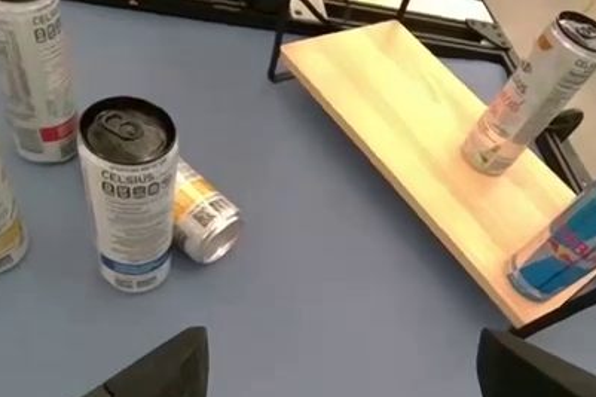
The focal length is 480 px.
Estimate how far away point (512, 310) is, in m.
0.43
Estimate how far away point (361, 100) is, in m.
0.52
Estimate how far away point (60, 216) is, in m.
0.41
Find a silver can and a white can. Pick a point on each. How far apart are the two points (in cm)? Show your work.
Silver can: at (574, 42), depth ≈ 38.6 cm
White can: at (20, 21), depth ≈ 31.7 cm
Offset across the image ≈ 40.8 cm
Depth offset = 38.6 - 31.7 = 6.9 cm
Total distance = sqrt(offset across the image^2 + depth offset^2) = sqrt(40.8^2 + 6.9^2) = 41.4 cm
